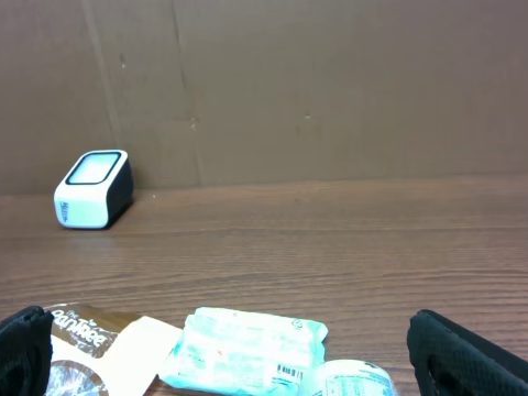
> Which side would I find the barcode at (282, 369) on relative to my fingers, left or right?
right
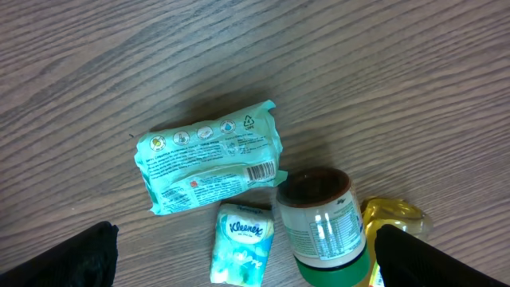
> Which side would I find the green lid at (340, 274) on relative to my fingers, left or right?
right
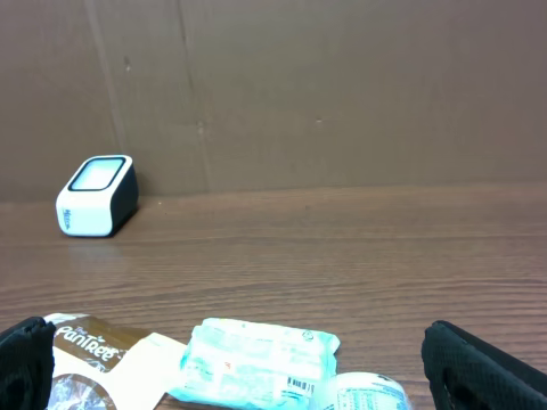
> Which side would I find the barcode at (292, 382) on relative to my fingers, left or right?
right
